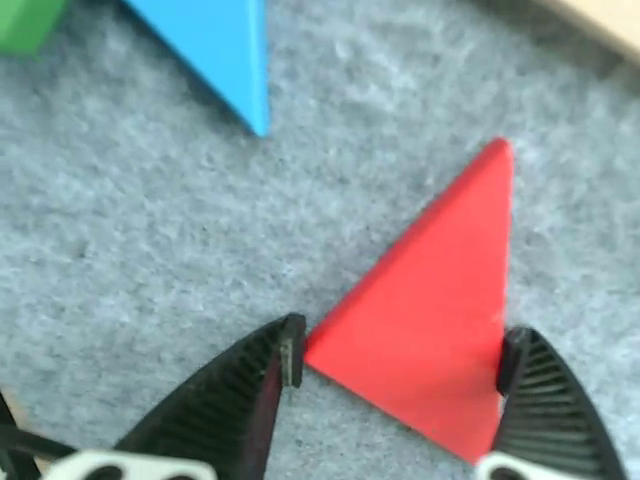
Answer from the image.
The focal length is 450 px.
From the red triangle at (440, 319), how far is the point at (539, 134)? Roughly is fine. Don't use digits. five centimetres
The light-blue triangle at (216, 50) is how far from the camera? Roughly is fine. Don't use digits. eight centimetres
What distance is the red triangle at (440, 319) from the camera at? Roughly is fine. Don't use digits. eleven centimetres
Can you tell how far the point at (575, 409) is from the camera? Roughly is fine. Don't use digits. eight centimetres
Quick check: how far is the light-blue triangle at (216, 50) from the point at (575, 409)? Roughly is fine. Don't use digits. nine centimetres
Say the depth of the point at (157, 66). Roughly is fine. Don't use digits. nine centimetres
Which is more close to camera, the point at (341, 422) or the point at (425, 50)? the point at (425, 50)
how far between the point at (260, 168) and the point at (593, 199)
Roughly is fine. Don't use digits. seven centimetres
